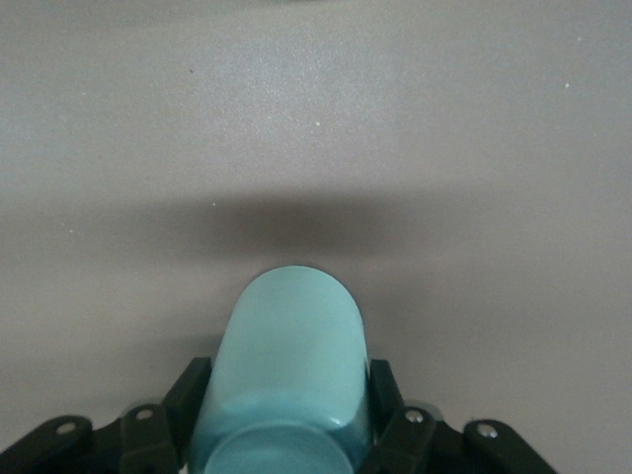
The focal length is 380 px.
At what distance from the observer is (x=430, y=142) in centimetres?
16.8

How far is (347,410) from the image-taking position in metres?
0.114

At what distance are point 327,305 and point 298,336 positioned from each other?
26 millimetres

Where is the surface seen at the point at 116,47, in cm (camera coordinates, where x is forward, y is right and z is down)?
(16.0, -8.6, -8.1)

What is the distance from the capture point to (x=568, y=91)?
0.537 feet

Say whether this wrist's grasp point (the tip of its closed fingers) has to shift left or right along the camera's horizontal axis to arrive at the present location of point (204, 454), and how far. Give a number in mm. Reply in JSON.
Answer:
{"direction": "left", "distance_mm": 22}

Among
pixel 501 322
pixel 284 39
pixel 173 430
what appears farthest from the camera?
pixel 501 322

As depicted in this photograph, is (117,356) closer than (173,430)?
No

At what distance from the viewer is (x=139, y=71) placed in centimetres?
16.2

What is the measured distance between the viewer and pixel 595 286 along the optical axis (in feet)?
0.600

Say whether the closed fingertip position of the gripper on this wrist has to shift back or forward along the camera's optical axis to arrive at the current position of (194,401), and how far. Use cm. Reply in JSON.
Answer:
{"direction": "back", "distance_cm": 3.5}

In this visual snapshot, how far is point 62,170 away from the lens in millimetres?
170

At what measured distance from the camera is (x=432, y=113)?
16.6 centimetres

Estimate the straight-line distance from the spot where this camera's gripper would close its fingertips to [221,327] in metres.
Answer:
0.046

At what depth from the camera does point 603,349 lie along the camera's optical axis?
0.190 meters

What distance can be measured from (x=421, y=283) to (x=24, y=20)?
0.676 feet

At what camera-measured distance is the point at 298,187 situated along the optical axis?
172 millimetres

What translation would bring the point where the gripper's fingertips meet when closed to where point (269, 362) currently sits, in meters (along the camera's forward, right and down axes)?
(-0.041, -0.005, -0.020)

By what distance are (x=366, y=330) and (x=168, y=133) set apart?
13.0 centimetres

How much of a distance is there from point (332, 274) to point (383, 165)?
55mm

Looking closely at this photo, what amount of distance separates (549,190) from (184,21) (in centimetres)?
17.6

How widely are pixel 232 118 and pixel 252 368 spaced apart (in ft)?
0.345

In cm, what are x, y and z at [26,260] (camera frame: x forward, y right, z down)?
(17.9, -13.9, 1.0)

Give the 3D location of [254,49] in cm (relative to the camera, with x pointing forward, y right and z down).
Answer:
(16.0, -2.7, -8.0)

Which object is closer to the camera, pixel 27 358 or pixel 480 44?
pixel 480 44

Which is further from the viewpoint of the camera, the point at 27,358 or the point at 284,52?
the point at 27,358

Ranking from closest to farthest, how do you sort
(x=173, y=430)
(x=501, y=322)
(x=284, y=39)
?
(x=173, y=430)
(x=284, y=39)
(x=501, y=322)
